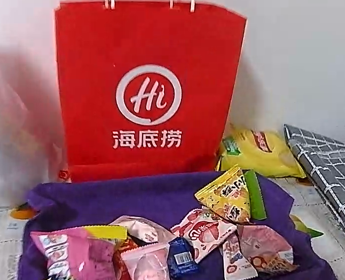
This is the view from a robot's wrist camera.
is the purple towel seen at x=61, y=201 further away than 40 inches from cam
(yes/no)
No
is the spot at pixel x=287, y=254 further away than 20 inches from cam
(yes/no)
No
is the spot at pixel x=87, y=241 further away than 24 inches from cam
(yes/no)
No
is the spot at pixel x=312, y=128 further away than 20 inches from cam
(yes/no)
Yes
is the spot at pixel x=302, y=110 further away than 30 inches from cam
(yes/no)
No
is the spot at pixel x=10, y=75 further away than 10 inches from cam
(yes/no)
Yes
